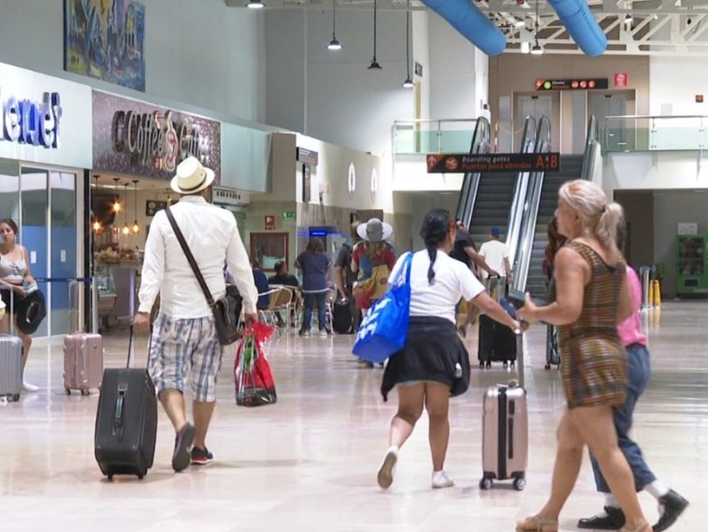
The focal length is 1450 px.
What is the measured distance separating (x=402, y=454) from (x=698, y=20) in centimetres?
3033

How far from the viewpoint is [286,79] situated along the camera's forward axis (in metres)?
34.2

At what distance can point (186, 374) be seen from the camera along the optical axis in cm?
775

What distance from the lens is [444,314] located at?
7110mm

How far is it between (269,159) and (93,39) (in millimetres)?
5901

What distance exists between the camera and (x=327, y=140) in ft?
115

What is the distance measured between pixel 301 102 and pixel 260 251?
654 centimetres

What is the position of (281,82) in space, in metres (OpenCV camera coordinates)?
(-1.72, -4.34, 34.25)

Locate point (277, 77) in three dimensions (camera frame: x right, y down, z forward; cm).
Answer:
(-180, -444, 3425)

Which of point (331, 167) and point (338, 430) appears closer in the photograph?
point (338, 430)

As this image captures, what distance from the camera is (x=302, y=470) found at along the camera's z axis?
308 inches

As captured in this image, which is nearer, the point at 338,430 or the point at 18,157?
the point at 338,430

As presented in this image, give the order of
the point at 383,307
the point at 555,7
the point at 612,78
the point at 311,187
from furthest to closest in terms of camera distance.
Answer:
the point at 612,78
the point at 311,187
the point at 555,7
the point at 383,307

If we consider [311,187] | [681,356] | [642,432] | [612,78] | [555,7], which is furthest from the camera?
[612,78]

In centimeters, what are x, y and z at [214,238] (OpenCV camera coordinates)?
(-75, -15, 774)

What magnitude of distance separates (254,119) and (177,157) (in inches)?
338

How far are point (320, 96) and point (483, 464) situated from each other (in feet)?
93.8

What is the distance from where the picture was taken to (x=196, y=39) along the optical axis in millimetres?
29032

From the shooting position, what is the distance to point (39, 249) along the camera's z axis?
807 inches

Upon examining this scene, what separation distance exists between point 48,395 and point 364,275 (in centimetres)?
364

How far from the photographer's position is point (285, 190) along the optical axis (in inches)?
1131

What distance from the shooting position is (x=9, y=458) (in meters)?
8.25
